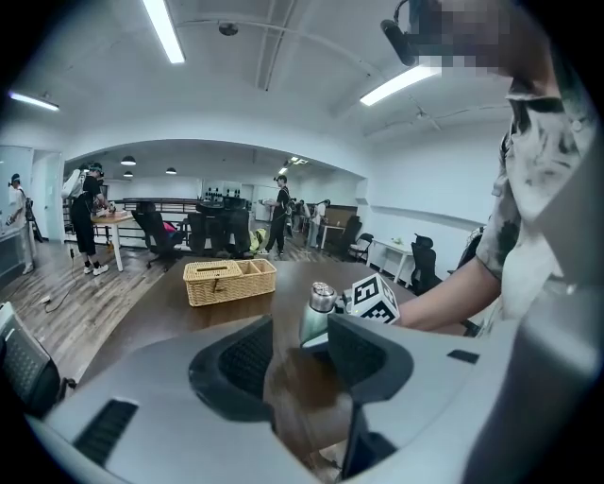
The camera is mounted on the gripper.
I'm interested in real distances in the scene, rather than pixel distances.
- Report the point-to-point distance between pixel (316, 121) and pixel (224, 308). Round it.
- ~3.8 m
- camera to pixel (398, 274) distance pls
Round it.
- Estimated at 2.4 m.
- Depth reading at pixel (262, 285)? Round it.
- It's roughly 0.5 m from the lens.
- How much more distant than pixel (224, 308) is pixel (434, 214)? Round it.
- Looks like 1.7 m.
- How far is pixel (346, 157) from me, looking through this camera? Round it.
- Roughly 3.1 m from the viewpoint.
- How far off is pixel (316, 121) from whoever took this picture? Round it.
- Approximately 2.7 m.
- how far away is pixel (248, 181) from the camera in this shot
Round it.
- Somewhere near 4.7 m.
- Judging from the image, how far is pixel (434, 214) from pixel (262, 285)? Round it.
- ~3.2 m
